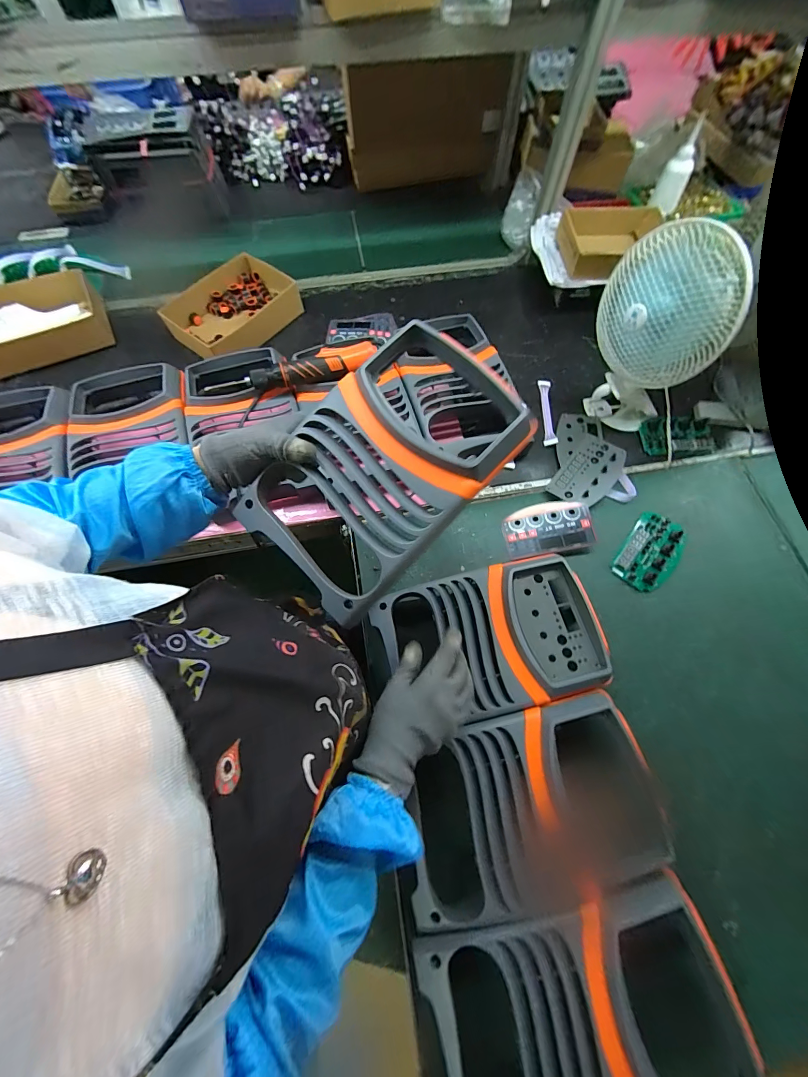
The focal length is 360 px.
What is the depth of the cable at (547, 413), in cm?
73.8
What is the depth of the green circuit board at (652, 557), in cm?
61.3
